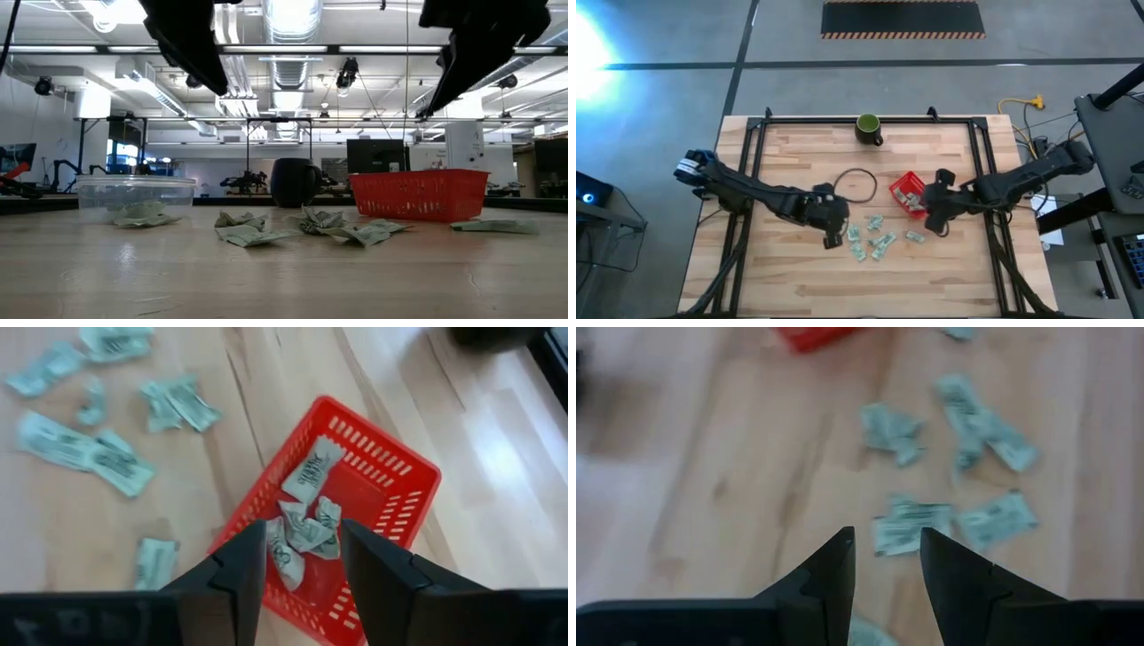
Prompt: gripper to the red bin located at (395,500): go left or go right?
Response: right

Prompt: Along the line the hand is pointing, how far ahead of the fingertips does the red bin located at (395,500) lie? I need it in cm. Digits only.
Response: 13.5

